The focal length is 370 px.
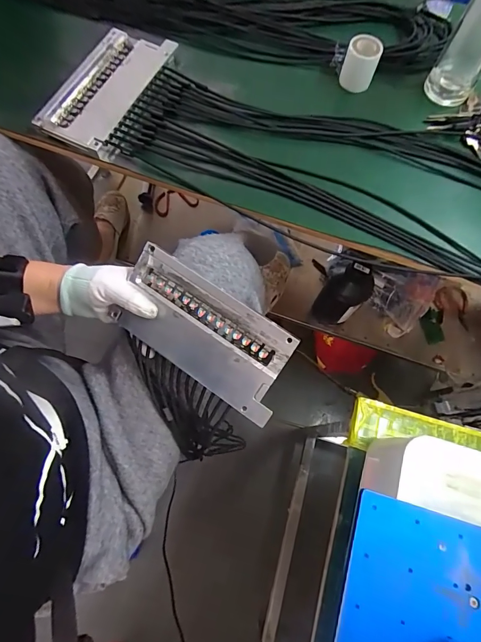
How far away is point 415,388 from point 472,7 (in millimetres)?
925

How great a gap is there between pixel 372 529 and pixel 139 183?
0.906 m

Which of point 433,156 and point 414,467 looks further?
point 433,156

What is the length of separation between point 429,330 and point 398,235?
1.667ft

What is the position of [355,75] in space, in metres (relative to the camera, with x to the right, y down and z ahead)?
(0.164, -0.351, 0.522)

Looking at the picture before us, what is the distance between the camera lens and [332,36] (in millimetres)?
558

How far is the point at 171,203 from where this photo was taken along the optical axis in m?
0.990

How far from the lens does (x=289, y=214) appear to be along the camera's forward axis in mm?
471

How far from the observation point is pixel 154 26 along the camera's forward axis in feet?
1.821

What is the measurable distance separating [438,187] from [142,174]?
0.402 m

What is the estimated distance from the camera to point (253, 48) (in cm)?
55.8

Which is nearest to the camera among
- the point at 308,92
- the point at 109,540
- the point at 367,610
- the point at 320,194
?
the point at 367,610

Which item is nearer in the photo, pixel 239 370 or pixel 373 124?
pixel 239 370

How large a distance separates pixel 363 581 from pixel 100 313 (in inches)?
15.68

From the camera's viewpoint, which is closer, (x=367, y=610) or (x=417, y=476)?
(x=367, y=610)

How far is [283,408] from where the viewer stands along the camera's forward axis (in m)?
1.162

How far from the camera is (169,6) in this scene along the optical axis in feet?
1.810

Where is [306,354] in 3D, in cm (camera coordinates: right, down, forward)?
(21.2, 10.7, 117.9)

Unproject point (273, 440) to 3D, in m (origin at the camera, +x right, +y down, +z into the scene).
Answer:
(0.101, 0.363, 1.112)

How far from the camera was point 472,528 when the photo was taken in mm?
376

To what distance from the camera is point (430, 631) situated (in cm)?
34.7

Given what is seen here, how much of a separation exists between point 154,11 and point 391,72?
37.2 centimetres

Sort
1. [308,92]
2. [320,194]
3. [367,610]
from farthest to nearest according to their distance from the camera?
1. [308,92]
2. [320,194]
3. [367,610]
